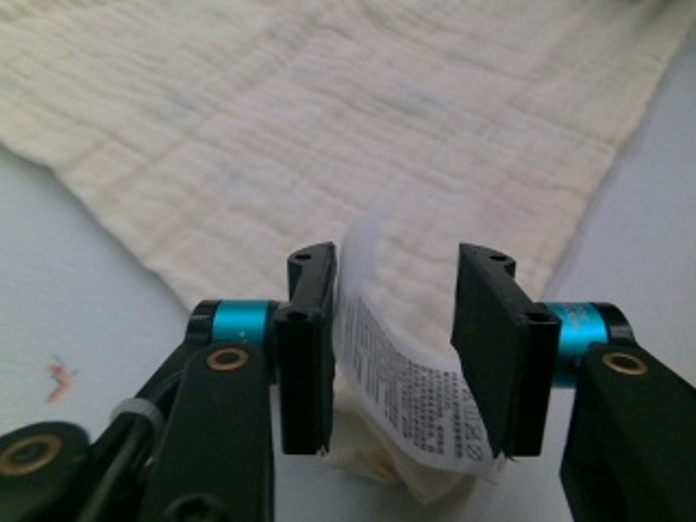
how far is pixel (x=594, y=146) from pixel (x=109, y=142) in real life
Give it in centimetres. around 18.9cm
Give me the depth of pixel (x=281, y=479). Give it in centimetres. around 11.7cm
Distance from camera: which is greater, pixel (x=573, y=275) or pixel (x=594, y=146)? pixel (x=594, y=146)
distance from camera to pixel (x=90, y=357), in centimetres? around 13.3cm
